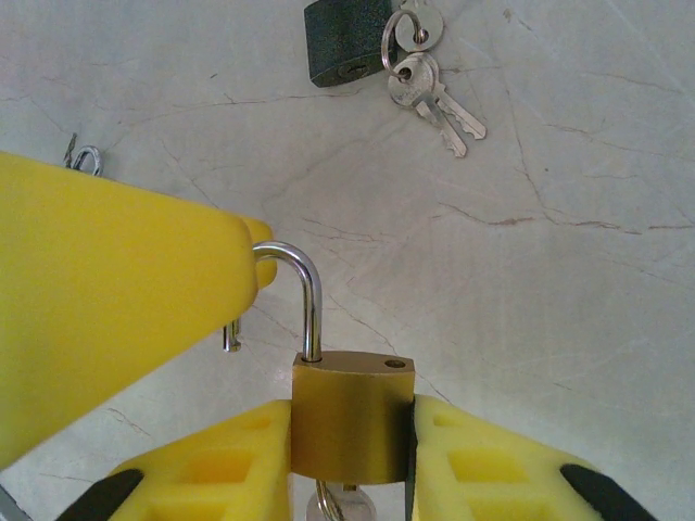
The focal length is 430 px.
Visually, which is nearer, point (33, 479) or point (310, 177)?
point (310, 177)

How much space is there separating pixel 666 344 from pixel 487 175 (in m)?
0.068

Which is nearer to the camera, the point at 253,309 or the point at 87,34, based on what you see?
the point at 253,309

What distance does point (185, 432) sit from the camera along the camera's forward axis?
19.3cm

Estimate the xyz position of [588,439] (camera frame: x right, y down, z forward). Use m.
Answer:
(0.070, 0.051, 0.121)

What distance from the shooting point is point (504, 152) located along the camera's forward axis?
0.133 m

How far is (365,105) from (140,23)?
5.55 inches

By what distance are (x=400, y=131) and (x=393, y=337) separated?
72 millimetres

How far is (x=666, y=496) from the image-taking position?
113 millimetres

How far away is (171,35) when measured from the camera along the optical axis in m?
0.204

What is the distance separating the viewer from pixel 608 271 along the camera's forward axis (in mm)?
120

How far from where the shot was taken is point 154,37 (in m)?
0.210

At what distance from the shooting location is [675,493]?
112 mm

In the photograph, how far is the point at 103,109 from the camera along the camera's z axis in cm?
22.6

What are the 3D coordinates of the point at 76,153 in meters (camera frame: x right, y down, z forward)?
(-0.148, -0.061, 0.236)

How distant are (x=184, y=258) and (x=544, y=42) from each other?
0.420ft

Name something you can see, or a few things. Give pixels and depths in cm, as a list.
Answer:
- table (565, 326): 12.4 cm
- shackle (311, 293): 8.9 cm
- dark lock (345, 43): 14.6 cm
- brass lock (350, 440): 8.4 cm
